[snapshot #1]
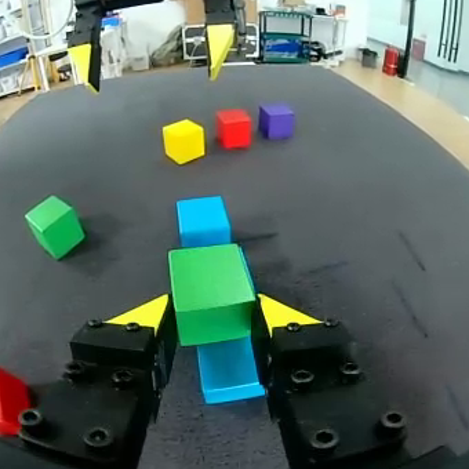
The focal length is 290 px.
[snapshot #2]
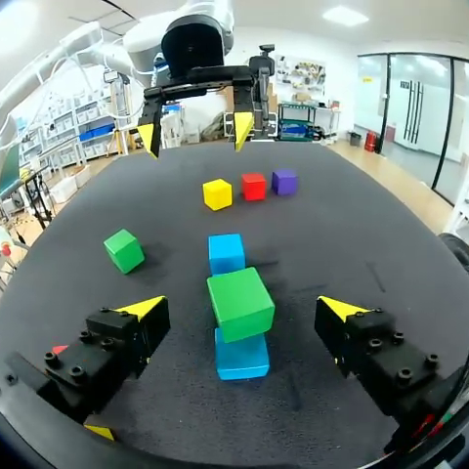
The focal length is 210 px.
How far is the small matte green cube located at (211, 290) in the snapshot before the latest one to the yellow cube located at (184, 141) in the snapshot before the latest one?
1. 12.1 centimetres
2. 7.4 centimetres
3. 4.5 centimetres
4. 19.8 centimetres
4.
